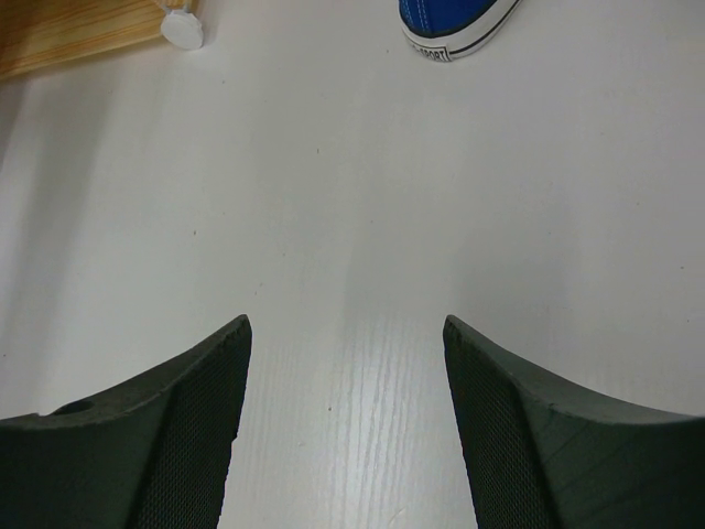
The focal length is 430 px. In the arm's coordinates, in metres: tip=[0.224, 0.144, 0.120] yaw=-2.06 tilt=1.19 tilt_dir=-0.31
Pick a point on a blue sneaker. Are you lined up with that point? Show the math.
Blue sneaker: at (444, 30)
Where the gripper would land if lowered straight down: (426, 351)
Offset right in the image ≈ 0.031 m
Offset up in the image ≈ 0.191 m
Image right, in the arm's axes = (cos(yaw), sin(yaw)) = (cos(-2.06), sin(-2.06)) = (-0.470, -0.883)
Image up, in the arm's axes = (-sin(yaw), cos(yaw)) = (0.883, -0.470)
Move = offset right · image right + offset up · image up = 0.031 · (-0.470, -0.883) + 0.191 · (0.883, -0.470) = (0.154, -0.117) m
Goal = tip + move = (0.224, 0.144) + (0.154, -0.117) = (0.378, 0.027) m
Distance to move = √(0.154² + (-0.117)²) = 0.193 m
Lined up (within 0.02 m)? 0.193 ≥ 0.02, so no
